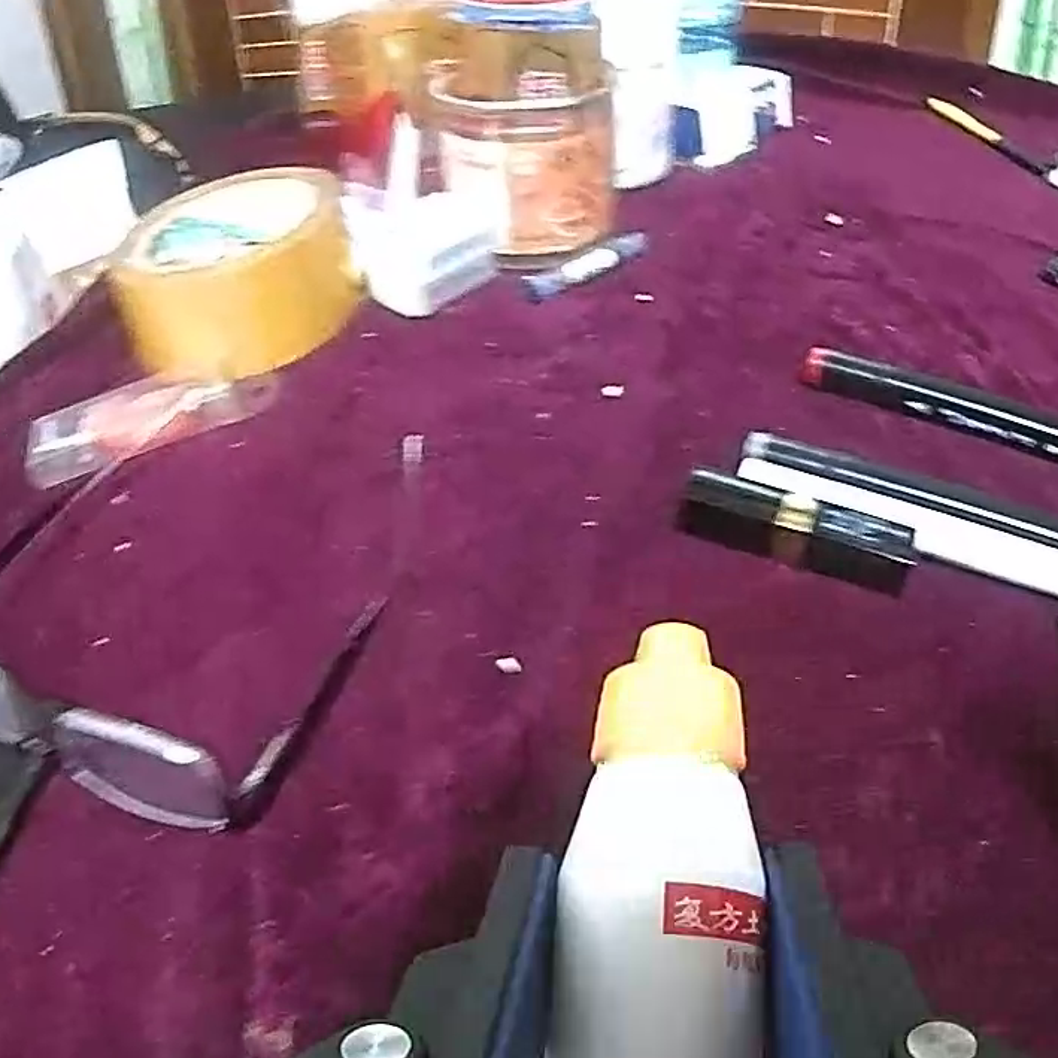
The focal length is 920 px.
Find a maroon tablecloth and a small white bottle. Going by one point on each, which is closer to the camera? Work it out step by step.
Maroon tablecloth: pixel (463, 578), depth ≈ 27.5 cm
Small white bottle: pixel (657, 966), depth ≈ 10.0 cm
Comparison: 10.0 < 27.5
Closer: small white bottle
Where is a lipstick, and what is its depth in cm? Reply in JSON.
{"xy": [799, 529], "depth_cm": 27.2}
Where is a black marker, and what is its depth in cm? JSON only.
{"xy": [985, 417], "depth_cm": 32.0}
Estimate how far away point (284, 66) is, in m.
1.144
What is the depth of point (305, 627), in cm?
26.0
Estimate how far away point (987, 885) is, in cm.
21.8
